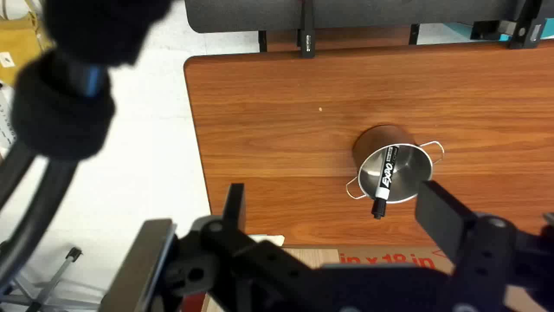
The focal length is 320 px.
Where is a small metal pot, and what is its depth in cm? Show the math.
Location: (381, 137)
Edges: (389, 203), (402, 129)
Apparent size = √((402 − 389)² + (203 − 129)²) = 75 px
Real size ≈ 10.9 cm
Distance = focal length × real size ÷ apparent size = 320 × 10.9 ÷ 75 = 46.5 cm
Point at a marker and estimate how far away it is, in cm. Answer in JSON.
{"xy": [391, 151], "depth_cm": 45.9}
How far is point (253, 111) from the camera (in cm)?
47.5
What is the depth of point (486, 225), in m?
0.114
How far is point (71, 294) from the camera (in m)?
2.034
